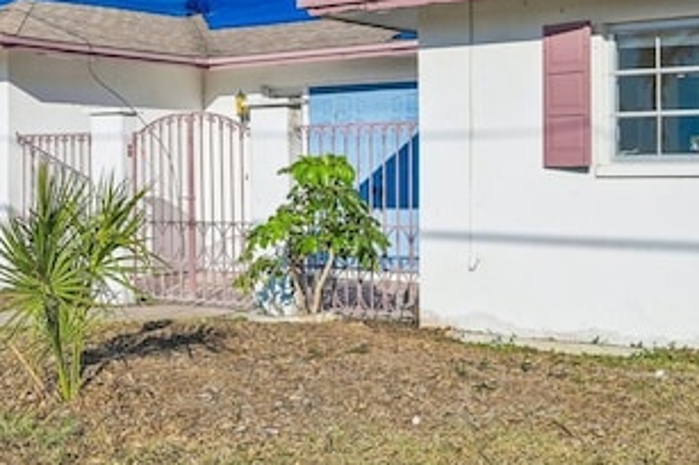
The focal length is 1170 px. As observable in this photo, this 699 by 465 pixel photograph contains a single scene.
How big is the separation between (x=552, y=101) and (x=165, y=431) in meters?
4.50

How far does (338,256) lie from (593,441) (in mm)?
4217

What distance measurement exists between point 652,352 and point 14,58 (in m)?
7.95

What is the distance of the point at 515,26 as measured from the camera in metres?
9.51

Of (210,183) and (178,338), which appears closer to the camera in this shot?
(178,338)

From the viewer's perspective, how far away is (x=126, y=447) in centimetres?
604

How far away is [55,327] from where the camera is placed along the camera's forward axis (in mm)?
6698

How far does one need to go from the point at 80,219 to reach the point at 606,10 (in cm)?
451

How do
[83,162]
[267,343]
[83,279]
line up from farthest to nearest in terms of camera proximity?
1. [83,162]
2. [267,343]
3. [83,279]

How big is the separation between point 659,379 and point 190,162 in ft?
22.5

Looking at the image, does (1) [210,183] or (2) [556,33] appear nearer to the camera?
(2) [556,33]

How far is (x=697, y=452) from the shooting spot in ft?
19.5

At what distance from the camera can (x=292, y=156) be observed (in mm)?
10812

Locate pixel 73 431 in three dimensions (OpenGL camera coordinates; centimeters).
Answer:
(-147, -106, -627)

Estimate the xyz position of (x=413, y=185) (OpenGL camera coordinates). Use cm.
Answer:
(70, 52, -1310)

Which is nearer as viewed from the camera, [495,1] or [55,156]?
[495,1]

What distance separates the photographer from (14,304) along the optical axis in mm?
6628

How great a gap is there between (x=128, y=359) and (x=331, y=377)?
4.60 ft

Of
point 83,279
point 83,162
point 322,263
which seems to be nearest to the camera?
point 83,279

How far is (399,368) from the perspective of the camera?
773 centimetres

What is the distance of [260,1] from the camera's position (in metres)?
16.3

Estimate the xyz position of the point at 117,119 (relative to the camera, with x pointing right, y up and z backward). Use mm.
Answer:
(-2438, 1179, -12101)

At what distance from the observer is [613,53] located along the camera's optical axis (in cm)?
925
